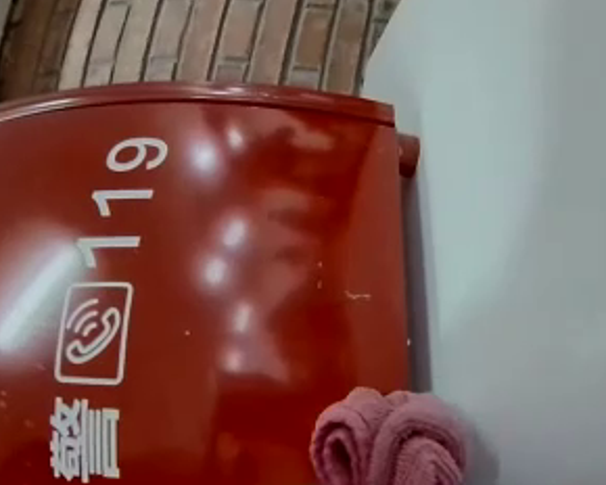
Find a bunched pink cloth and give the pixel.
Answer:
(383,442)

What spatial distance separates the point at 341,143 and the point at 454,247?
0.307 ft

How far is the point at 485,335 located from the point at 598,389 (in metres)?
0.057

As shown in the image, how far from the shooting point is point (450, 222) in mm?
161

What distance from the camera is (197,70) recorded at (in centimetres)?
53.6

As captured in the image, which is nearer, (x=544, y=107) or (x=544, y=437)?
(x=544, y=437)

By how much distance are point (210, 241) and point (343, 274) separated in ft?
0.219

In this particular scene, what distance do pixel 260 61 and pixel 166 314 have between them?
1.691ft

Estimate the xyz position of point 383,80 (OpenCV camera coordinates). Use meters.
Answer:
(0.088, -0.201, 0.375)

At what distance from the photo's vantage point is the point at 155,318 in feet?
0.461

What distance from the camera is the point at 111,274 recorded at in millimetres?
150

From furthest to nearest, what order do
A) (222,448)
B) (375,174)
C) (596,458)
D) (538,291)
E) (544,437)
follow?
(375,174), (222,448), (538,291), (544,437), (596,458)

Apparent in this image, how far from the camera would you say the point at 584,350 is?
0.217ft

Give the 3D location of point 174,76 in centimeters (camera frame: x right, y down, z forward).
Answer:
(-22.1, -28.1, 53.6)

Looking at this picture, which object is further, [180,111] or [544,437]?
[180,111]

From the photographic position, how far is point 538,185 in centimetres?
10.0

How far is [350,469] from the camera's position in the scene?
0.075 metres

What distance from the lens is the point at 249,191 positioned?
174 millimetres
